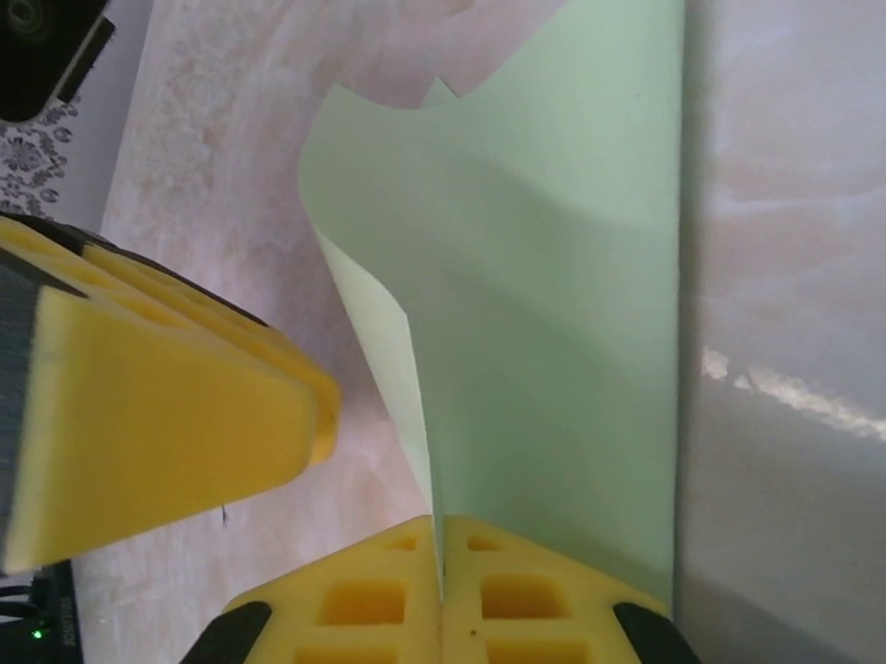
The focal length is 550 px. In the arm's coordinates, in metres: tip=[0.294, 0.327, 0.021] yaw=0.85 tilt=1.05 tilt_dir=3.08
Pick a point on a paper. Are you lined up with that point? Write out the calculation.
Paper: pixel (554, 277)
Where the gripper would land if lowered vertically: (447, 543)
Offset right in the image ≈ 0.020 m
Offset up in the image ≈ 0.045 m
Image right, in the arm's axes = (cos(yaw), sin(yaw)) = (cos(0.85), sin(0.85)) = (0.660, 0.751)
Image up, in the arm's axes = (-sin(yaw), cos(yaw)) = (-0.751, 0.660)
Move = offset right × image right + offset up × image up = 0.020 × (0.660, 0.751) + 0.045 × (-0.751, 0.660) = (-0.021, 0.045) m
New position = tip + move = (0.294, 0.327) + (-0.021, 0.045) = (0.273, 0.372) m
Distance to move = √((-0.021)² + 0.045²) = 0.050 m
Lined up (within 0.02 m)? 0.050 ≥ 0.02, so no
